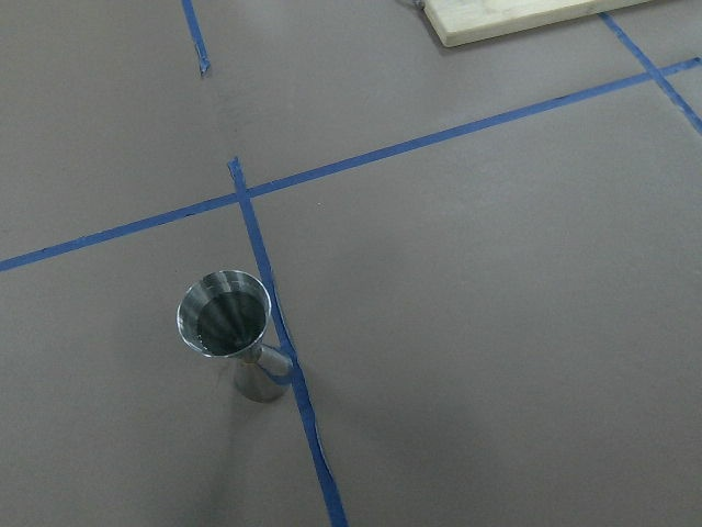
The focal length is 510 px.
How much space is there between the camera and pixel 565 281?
0.389 meters

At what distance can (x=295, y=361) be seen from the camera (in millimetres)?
368

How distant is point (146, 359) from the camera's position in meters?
0.372

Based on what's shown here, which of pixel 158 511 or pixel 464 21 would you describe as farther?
pixel 464 21

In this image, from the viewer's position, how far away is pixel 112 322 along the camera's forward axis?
38.6 cm

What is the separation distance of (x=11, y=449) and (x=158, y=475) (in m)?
0.107

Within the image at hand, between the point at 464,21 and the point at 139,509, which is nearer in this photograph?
the point at 139,509

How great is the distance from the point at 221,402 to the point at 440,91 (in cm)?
33.5

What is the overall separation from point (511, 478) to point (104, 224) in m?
0.366

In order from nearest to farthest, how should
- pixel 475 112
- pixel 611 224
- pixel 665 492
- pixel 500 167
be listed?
pixel 665 492
pixel 611 224
pixel 500 167
pixel 475 112

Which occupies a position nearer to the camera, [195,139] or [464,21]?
[195,139]

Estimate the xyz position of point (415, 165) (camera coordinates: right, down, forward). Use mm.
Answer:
(55, -88, 442)

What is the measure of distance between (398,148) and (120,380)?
0.291 m

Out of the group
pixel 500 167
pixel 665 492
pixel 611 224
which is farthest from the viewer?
pixel 500 167

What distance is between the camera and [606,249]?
400 mm

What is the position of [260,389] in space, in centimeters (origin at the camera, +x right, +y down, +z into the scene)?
(-6.4, 8.6, 35.6)

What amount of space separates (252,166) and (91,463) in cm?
25.9

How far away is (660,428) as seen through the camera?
0.339 meters

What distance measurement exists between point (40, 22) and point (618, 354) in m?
0.639

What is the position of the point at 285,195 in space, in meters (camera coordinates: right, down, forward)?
(-0.056, -0.060, 0.432)

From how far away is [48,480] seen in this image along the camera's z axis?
0.337m

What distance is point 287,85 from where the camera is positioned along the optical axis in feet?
1.602

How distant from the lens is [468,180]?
1.422 ft
